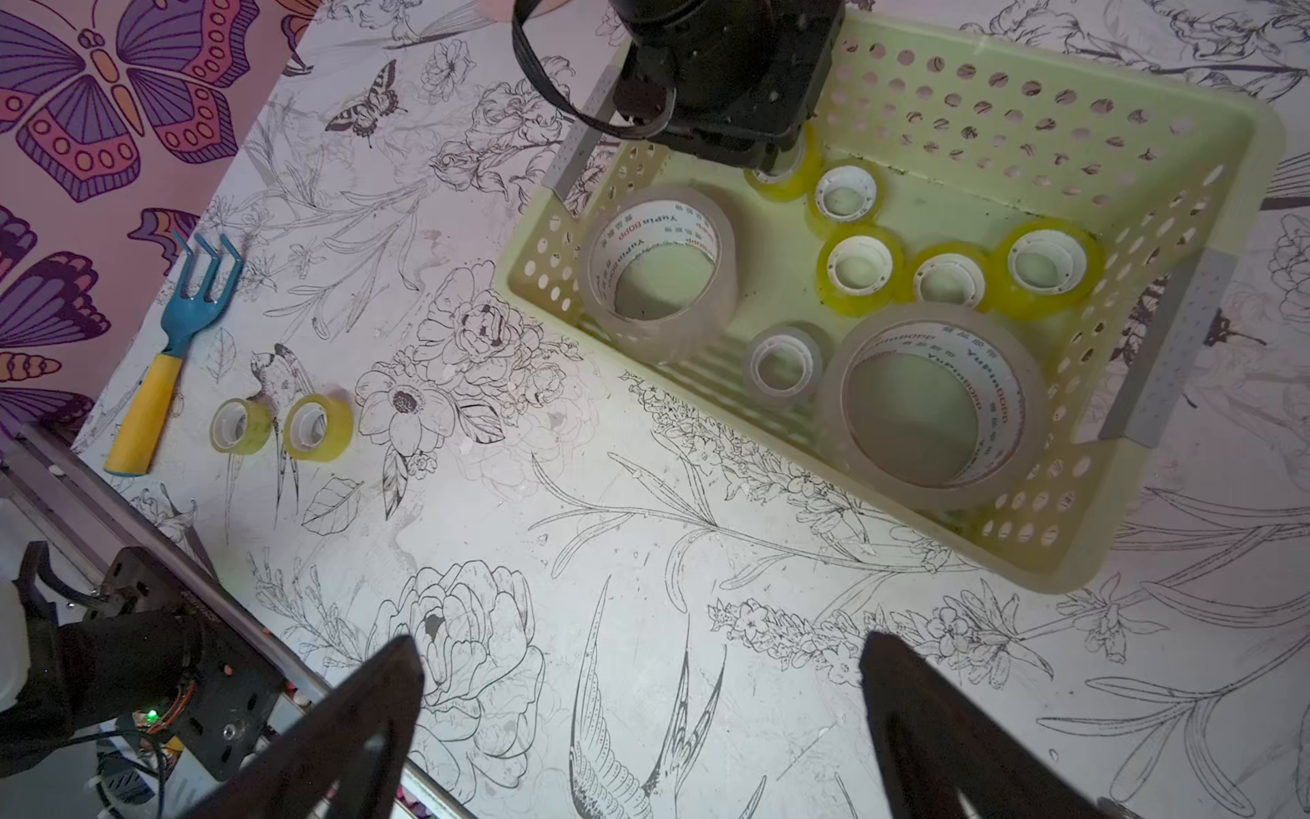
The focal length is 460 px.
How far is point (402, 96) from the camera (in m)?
0.426
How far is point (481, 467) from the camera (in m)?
0.329
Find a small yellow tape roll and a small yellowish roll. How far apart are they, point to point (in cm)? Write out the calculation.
Small yellow tape roll: pixel (316, 430), depth ≈ 36.4 cm
Small yellowish roll: pixel (848, 192), depth ≈ 29.8 cm
Offset across the image ≈ 41.8 cm
Depth offset = 36.4 - 29.8 = 6.6 cm
Distance = √(offset across the image² + depth offset²) = √(41.8² + 6.6²) = 42.3 cm
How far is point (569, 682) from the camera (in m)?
0.284
